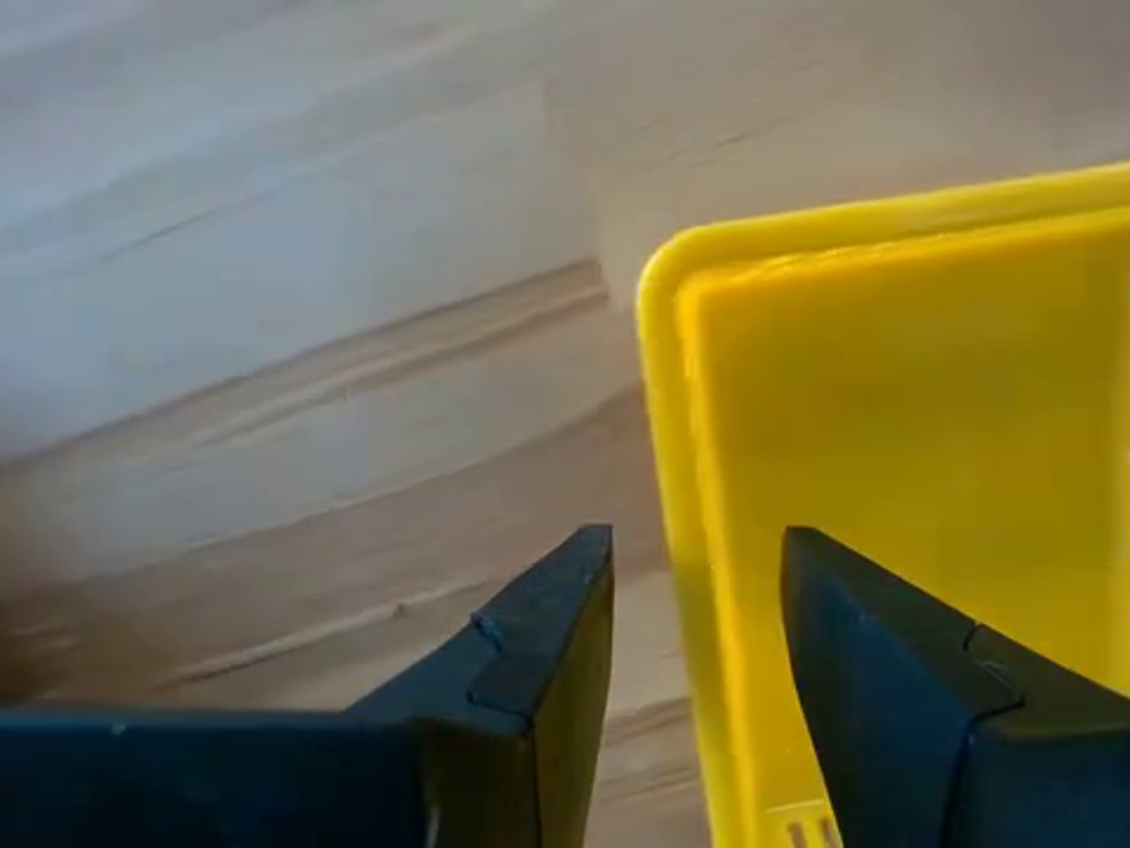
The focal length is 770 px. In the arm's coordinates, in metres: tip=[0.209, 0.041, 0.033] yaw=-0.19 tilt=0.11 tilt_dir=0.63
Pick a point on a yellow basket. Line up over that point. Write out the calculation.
Yellow basket: at (1029, 378)
Spot straight below the gripper: (673, 458)
Offset right in the image ≈ 0.071 m
Offset up in the image ≈ 0.018 m
Image right, in the arm's axes = (cos(yaw), sin(yaw)) = (cos(-0.19), sin(-0.19)) = (0.982, -0.189)
Image up, in the arm's axes = (-sin(yaw), cos(yaw)) = (0.189, 0.982)
Move = offset right × image right + offset up × image up = 0.071 × (0.982, -0.189) + 0.018 × (0.189, 0.982) = (0.073, 0.004) m
Goal = tip + move = (0.209, 0.041) + (0.073, 0.004) = (0.282, 0.045) m
Distance to move = √(0.073² + 0.004²) = 0.073 m
Lined up before the move (within 0.02 m)? 0.073 ≥ 0.02, so no
